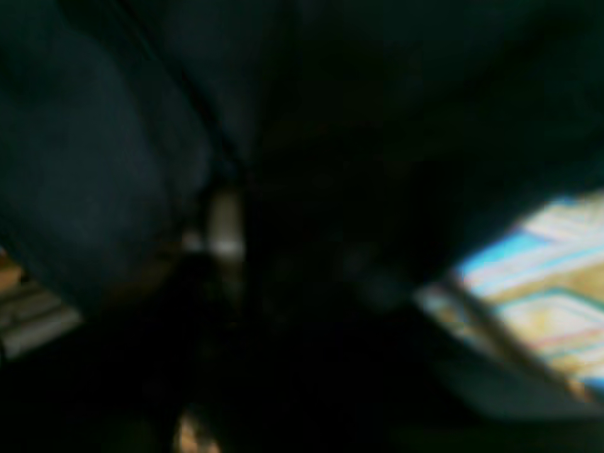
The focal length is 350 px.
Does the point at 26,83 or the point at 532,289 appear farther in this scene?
the point at 26,83

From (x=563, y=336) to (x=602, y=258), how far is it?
0.021 metres

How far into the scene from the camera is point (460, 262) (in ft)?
0.282

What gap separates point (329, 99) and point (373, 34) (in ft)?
0.059

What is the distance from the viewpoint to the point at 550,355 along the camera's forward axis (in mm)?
90

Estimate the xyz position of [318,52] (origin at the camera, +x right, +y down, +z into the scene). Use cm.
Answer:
(0.4, -4.6, 9.3)

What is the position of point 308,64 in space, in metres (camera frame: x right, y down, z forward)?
(0.001, -0.044, 0.095)

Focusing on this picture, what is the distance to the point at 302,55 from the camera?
9.5 cm

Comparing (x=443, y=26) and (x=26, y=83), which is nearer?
(x=443, y=26)

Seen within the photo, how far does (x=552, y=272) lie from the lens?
0.087 metres

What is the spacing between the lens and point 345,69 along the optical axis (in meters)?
0.092

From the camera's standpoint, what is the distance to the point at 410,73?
8.7 cm

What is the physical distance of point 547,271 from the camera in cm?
8.7

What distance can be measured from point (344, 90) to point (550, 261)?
6.4cm

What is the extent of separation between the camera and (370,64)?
0.294 feet

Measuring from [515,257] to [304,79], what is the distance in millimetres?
68

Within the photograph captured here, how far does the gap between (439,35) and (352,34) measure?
0.020 metres

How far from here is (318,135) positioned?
9.2cm

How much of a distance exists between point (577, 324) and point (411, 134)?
0.193 feet

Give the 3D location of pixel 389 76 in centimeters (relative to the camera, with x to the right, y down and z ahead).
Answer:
(2.1, -3.8, 8.9)
